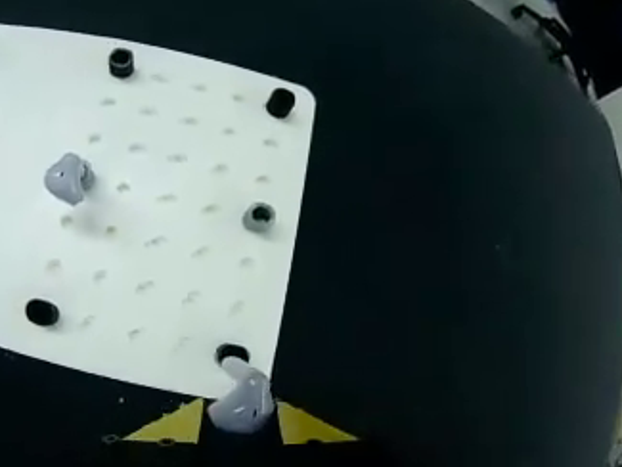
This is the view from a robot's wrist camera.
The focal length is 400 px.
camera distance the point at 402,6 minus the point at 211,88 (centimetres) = 8.3
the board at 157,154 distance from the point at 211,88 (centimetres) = 4.4
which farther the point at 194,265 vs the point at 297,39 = point at 297,39
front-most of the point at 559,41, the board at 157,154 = board at 157,154
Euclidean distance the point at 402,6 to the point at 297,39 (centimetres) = 10.9
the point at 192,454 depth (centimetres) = 8.0
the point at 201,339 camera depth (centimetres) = 16.1
